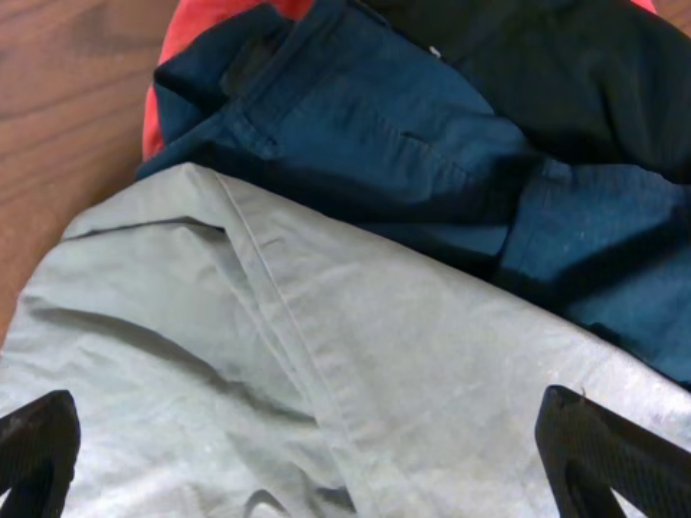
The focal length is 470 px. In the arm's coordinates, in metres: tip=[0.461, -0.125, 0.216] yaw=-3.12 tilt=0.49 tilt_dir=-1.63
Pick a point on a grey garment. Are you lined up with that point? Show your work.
Grey garment: at (305, 376)
Where the gripper would land: (292, 347)
Error right in the picture ≈ 0.006 m
Error up in the picture ≈ -0.013 m
Picture right, in the arm's axes = (cos(yaw), sin(yaw)) = (cos(-3.12), sin(-3.12)) = (-1.000, -0.022)
Picture up, in the arm's axes = (-sin(yaw), cos(yaw)) = (0.022, -1.000)
Move = error right × picture right + error up × picture up = 0.006 × (-1.000, -0.022) + (-0.013) × (0.022, -1.000) = (-0.006, 0.013) m
New position = tip + move = (0.461, -0.125) + (-0.006, 0.013) = (0.455, -0.112) m
Distance to move = √((-0.006)² + 0.013²) = 0.014 m
Lined up (within 0.02 m)? 0.014 < 0.02, so yes
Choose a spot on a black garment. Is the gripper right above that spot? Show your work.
Black garment: at (611, 88)
Where the gripper would land: (292, 347)
Error right in the picture ≈ 0.219 m
Error up in the picture ≈ 0.167 m
Picture right, in the arm's axes = (cos(yaw), sin(yaw)) = (cos(-3.12), sin(-3.12)) = (-1.000, -0.022)
Picture up, in the arm's axes = (-sin(yaw), cos(yaw)) = (0.022, -1.000)
Move = error right × picture right + error up × picture up = 0.219 × (-1.000, -0.022) + 0.167 × (0.022, -1.000) = (-0.215, -0.172) m
New position = tip + move = (0.461, -0.125) + (-0.215, -0.172) = (0.246, -0.297) m
Distance to move = √((-0.215)² + (-0.172)²) = 0.275 m
Lined up (within 0.02 m)? 0.275 ≥ 0.02, so no
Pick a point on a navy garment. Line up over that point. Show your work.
Navy garment: at (310, 107)
Where the gripper would land: (292, 347)
Error right in the picture ≈ 0.009 m
Error up in the picture ≈ 0.131 m
Picture right, in the arm's axes = (cos(yaw), sin(yaw)) = (cos(-3.12), sin(-3.12)) = (-1.000, -0.022)
Picture up, in the arm's axes = (-sin(yaw), cos(yaw)) = (0.022, -1.000)
Move = error right × picture right + error up × picture up = 0.009 × (-1.000, -0.022) + 0.131 × (0.022, -1.000) = (-0.006, -0.131) m
New position = tip + move = (0.461, -0.125) + (-0.006, -0.131) = (0.455, -0.256) m
Distance to move = √((-0.006)² + (-0.131)²) = 0.131 m
Lined up to begin with (within 0.02 m)? 0.131 ≥ 0.02, so no
